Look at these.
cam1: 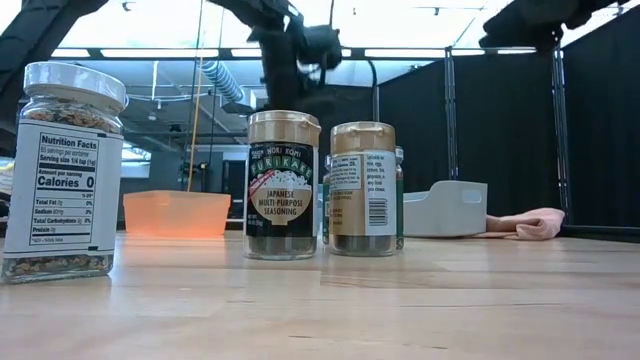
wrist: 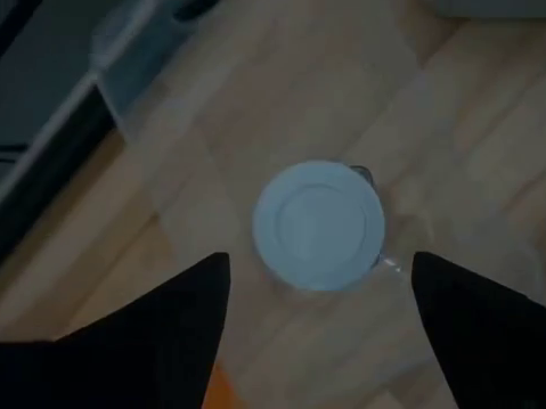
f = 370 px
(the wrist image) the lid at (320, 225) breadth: 4 centimeters.
